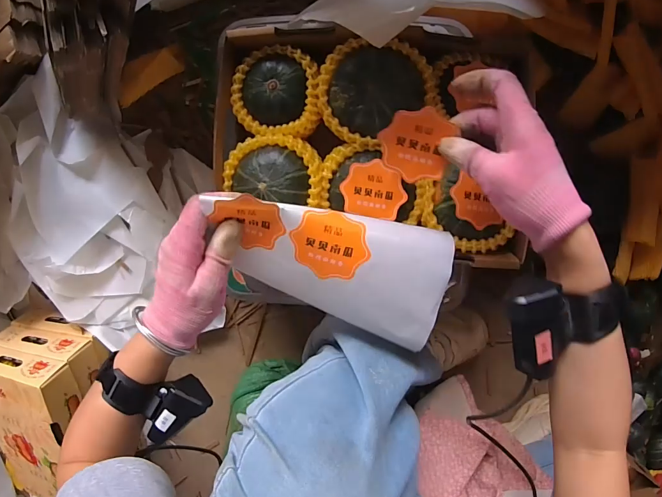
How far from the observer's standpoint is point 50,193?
0.502 metres

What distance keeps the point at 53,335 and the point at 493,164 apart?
65.2 cm

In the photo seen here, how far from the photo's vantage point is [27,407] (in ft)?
1.273

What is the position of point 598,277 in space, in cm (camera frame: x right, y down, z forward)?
(18.8, 1.9, 22.6)

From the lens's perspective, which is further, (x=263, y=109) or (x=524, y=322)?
(x=263, y=109)

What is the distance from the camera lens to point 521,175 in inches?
8.86

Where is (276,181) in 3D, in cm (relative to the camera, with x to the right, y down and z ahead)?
(-5.0, -6.3, 35.9)

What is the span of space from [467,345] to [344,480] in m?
0.374

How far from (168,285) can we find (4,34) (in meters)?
0.477

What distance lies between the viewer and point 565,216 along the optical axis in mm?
217

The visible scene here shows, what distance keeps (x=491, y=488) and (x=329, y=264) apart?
1.262ft

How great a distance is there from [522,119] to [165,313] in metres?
0.297

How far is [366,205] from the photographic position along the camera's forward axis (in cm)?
36.2

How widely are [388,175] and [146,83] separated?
380 mm

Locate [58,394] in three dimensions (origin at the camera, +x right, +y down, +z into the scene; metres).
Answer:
(-0.367, 0.200, 0.410)

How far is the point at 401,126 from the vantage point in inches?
10.78

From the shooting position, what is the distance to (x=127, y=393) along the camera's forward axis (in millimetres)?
286

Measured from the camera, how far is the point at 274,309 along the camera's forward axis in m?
0.582

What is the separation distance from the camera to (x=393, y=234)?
11.81 inches
